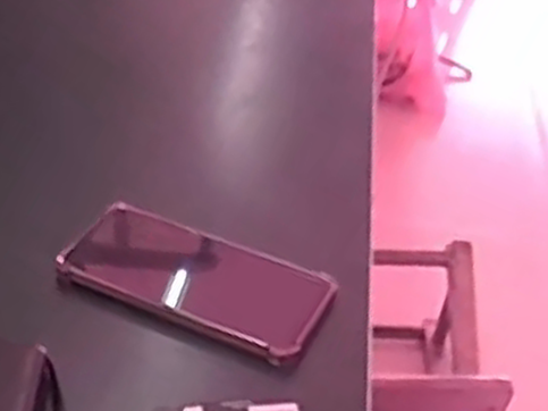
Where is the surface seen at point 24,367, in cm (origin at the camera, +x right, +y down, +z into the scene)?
(-13.6, 8.8, 47.7)

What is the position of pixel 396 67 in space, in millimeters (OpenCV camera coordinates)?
(274, -309, 2118)

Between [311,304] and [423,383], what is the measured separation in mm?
813

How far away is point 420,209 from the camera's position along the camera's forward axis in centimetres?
198.5

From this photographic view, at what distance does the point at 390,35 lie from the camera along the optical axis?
6.859 ft

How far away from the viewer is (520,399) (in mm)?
2030

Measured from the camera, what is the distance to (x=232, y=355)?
21.41 inches

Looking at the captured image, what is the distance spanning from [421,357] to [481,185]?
53.8 cm

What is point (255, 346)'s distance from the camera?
53.3 centimetres

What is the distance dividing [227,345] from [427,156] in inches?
59.49

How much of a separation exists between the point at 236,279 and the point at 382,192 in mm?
1432

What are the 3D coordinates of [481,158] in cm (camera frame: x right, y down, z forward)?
(44.7, -9.8, 202.1)

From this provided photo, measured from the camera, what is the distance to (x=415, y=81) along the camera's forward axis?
2.149 metres

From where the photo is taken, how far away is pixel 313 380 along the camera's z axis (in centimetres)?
53.1

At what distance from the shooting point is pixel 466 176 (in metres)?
1.990

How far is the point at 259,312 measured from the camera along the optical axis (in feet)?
1.816

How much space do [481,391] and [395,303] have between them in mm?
331
